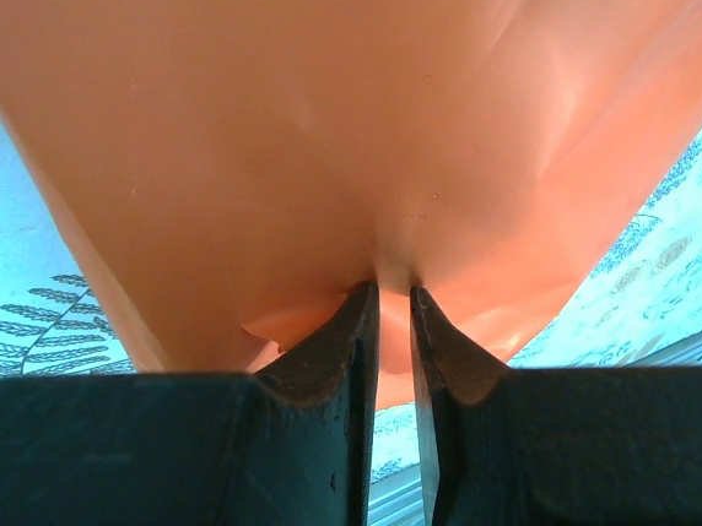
Input: how much to nudge the hand left or right for the orange sheet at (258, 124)
Use centimetres. A rough figure will do. Write numbers in words.
Output: three centimetres left
